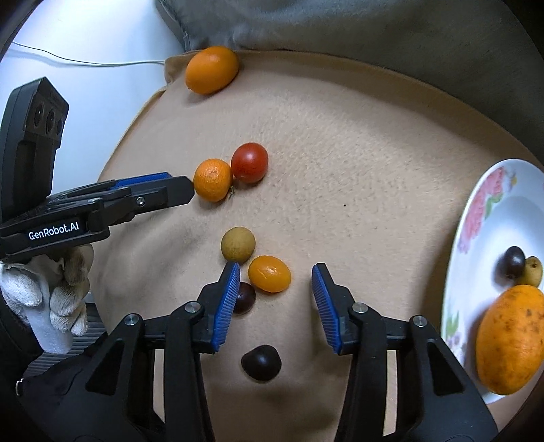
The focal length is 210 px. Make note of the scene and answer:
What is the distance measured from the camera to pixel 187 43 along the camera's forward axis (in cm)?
25.3

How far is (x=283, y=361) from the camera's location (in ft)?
0.395

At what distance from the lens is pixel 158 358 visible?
153 millimetres

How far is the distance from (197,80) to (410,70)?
0.237 meters

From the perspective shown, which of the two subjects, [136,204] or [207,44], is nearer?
[136,204]

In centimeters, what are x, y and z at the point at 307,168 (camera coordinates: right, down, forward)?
(2.7, -3.6, 15.8)

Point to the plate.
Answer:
(482, 218)

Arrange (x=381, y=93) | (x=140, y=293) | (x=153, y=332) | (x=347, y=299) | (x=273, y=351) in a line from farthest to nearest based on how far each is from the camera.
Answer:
1. (x=140, y=293)
2. (x=381, y=93)
3. (x=273, y=351)
4. (x=347, y=299)
5. (x=153, y=332)

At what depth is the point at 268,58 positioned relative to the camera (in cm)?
21.5

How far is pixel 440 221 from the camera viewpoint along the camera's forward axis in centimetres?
11.0

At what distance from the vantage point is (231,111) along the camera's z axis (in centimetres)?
21.1

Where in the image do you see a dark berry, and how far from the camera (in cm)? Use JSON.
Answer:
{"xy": [244, 298], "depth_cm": 13.3}

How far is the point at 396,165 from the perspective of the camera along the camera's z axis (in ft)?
0.433

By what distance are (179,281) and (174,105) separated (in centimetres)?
26.0

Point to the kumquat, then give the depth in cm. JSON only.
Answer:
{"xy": [269, 274], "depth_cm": 12.7}

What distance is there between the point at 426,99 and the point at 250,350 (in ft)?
0.812

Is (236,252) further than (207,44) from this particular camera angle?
No

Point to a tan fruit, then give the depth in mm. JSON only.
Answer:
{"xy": [237, 245], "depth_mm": 140}

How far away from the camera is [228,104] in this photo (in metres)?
0.218

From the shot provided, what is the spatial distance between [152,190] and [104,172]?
31.8 cm

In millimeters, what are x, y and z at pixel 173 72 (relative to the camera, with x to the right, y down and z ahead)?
(-183, -264, 292)
